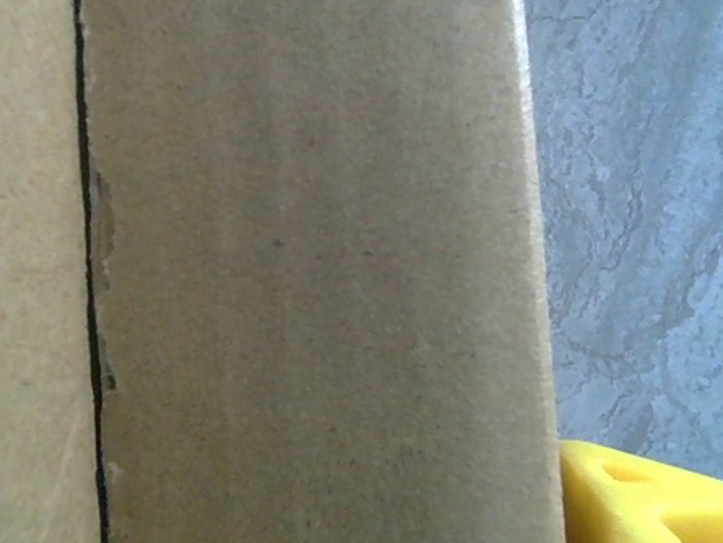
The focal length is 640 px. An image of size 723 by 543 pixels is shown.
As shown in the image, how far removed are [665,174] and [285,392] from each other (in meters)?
0.181

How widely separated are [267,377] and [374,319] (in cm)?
1.3

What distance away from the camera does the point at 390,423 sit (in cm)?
6.9

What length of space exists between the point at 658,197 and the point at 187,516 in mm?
189

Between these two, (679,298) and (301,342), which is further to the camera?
(679,298)

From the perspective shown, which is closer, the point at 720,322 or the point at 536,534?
the point at 536,534

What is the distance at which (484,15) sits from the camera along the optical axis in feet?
0.223

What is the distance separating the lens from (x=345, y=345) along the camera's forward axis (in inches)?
2.72

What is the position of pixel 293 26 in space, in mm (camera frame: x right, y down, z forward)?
(-7, -26, 67)

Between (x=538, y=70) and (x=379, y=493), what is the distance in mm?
185

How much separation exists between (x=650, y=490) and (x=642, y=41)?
0.582 ft

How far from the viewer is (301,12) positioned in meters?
0.067

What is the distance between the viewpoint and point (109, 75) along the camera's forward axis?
6.5cm

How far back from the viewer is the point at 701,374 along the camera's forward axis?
20.7 cm

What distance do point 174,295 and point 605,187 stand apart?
0.591ft

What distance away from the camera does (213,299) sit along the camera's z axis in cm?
6.7

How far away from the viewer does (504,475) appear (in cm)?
6.7

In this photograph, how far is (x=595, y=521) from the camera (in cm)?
7.4

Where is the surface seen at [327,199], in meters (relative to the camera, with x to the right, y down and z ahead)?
(-0.004, -0.008, 0.069)

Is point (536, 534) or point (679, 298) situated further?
point (679, 298)

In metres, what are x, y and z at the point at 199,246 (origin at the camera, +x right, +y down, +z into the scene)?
(-0.017, -0.003, 0.067)
